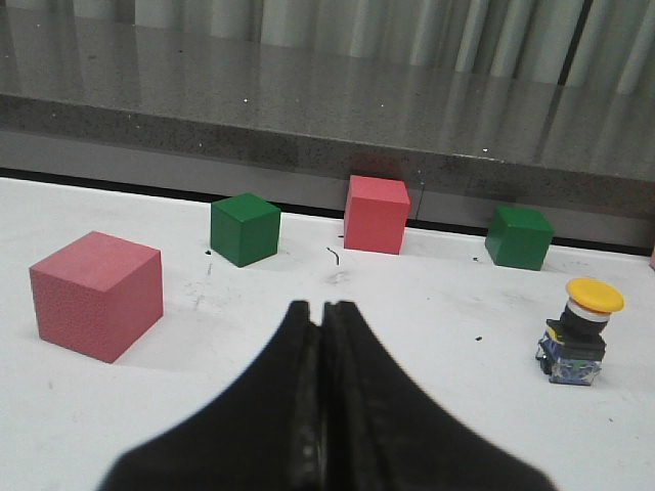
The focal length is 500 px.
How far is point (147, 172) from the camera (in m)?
0.58
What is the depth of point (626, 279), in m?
0.55
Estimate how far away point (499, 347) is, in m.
0.41
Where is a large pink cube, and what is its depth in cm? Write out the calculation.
Position in the image: (96, 291)
Edge pixels: (30, 275), (162, 314)
Apparent span = sqrt((162 - 30)^2 + (314 - 275)^2) = 138 px
True span: about 9.5 cm
Depth = focal length * true span / apparent span = 500 * 9.5 / 138 = 34.4 cm
